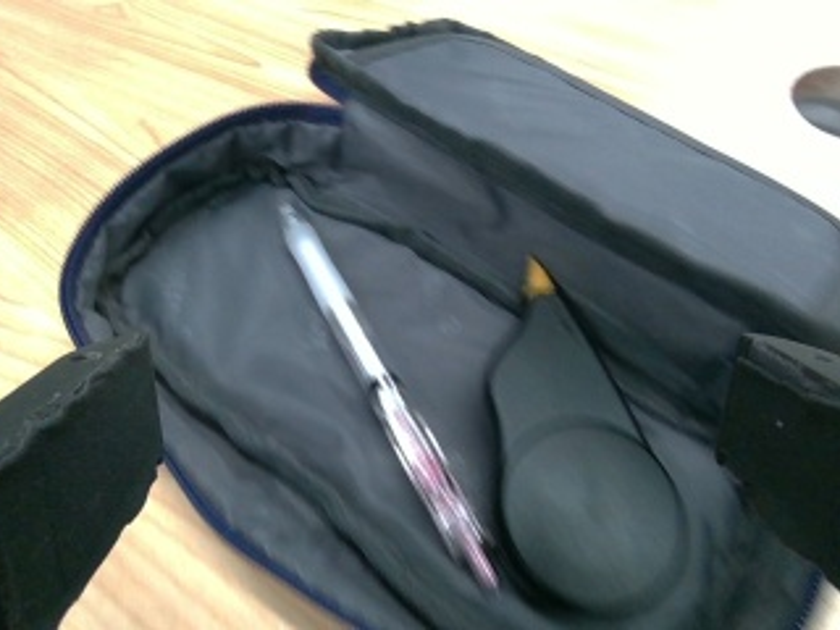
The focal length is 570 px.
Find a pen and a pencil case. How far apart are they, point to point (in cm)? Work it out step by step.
Pen: pixel (416, 447), depth ≈ 16.8 cm
Pencil case: pixel (473, 164), depth ≈ 18.3 cm
Difference in the image plane ≈ 9.0 cm
Depth difference = 18.3 - 16.8 = 1.5 cm
Straight-line distance = √(difference in the image plane² + depth difference²) = √(9.0² + 1.5²) = 9.1 cm
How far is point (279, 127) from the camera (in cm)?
21.0
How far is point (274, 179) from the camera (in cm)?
22.6
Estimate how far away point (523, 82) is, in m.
0.226
